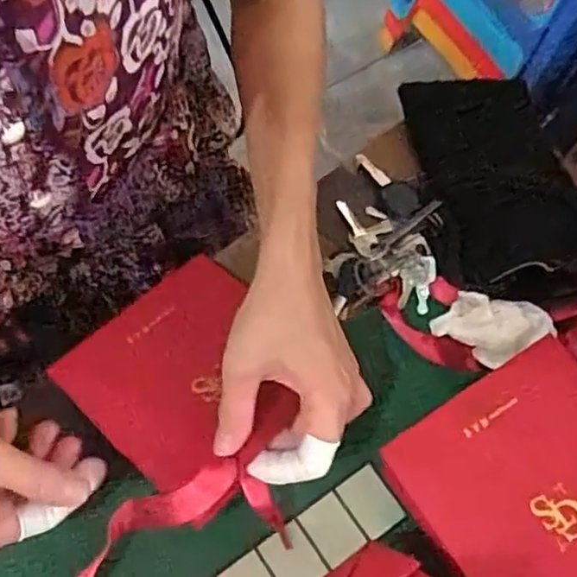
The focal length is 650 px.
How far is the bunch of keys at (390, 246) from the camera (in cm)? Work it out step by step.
Edge pixels: (359, 153), (359, 307)
True span ≈ 11.7 cm
Span in the image = 307 − 153 = 154 px
Depth = focal length × true span / span in the image = 650 × 11.7 / 154 = 49.4 cm
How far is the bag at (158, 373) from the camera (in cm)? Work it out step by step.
Edge pixels: (82, 412), (246, 285)
True span ≈ 13.6 cm
Span in the image = √((246 − 82)² + (412 − 285)²) = 207 px
Depth = focal length × true span / span in the image = 650 × 13.6 / 207 = 42.7 cm
